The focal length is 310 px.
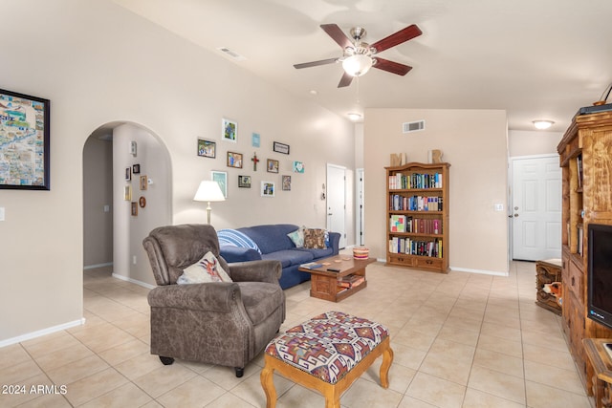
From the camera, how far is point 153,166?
420cm

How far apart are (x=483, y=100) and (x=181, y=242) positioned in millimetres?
4583

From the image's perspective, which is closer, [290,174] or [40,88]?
[40,88]

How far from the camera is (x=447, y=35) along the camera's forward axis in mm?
3014

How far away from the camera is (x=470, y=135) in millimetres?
5219

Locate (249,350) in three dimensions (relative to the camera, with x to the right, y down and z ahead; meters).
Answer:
(-0.38, 0.98, 2.09)

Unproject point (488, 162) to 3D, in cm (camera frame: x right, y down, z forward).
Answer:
(295, -67, 507)

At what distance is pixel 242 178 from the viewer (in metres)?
4.78

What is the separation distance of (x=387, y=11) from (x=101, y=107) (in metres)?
2.95

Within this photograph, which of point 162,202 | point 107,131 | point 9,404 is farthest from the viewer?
point 107,131

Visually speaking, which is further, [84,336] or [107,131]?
[107,131]

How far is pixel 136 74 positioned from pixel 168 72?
0.42 metres

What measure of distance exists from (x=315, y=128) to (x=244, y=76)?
1.98 meters

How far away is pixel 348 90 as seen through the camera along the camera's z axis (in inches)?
207

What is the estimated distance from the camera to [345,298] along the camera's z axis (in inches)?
148

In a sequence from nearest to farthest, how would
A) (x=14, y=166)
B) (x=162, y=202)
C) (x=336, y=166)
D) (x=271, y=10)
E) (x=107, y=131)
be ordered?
(x=14, y=166) → (x=271, y=10) → (x=162, y=202) → (x=107, y=131) → (x=336, y=166)

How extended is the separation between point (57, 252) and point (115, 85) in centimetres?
178

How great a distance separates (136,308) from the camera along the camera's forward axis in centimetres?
349

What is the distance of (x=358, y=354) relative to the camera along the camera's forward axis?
5.44 ft

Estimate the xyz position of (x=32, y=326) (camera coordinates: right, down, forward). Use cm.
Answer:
(-240, 107, 275)

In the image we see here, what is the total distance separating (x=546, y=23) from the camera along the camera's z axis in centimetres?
257

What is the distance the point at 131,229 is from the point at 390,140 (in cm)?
464
